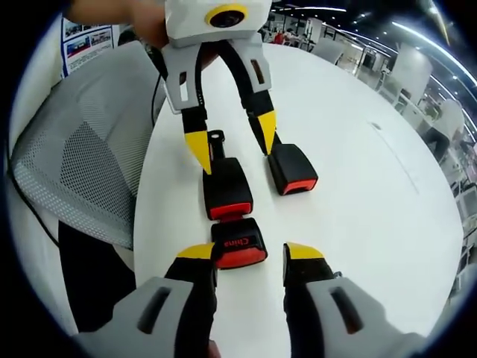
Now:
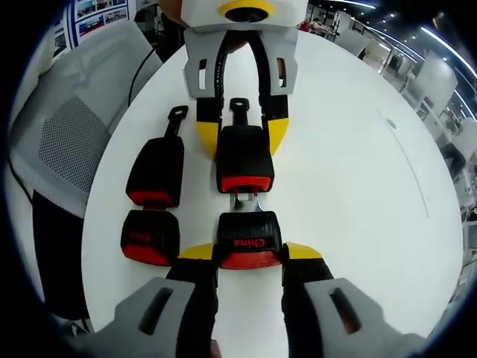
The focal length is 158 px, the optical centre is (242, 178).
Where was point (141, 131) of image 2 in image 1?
[179, 154]
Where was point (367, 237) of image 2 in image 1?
[375, 214]
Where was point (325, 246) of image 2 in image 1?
[351, 224]
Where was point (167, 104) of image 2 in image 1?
hidden
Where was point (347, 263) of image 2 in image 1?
[367, 234]
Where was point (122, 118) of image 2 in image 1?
[149, 142]
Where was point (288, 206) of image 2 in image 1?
[321, 201]
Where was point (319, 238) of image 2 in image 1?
[346, 219]
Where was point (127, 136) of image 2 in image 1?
[164, 159]
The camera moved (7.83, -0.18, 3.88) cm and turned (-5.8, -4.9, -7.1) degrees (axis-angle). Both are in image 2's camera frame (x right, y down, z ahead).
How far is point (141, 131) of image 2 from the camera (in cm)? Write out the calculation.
In image 1: (179, 154)
Lens distortion: too large to triangulate
Depth by eye ≈ 19.0 cm
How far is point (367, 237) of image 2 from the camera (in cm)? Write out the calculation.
In image 1: (375, 214)
Lens distortion: too large to triangulate
Depth by eye ≈ 13.9 cm
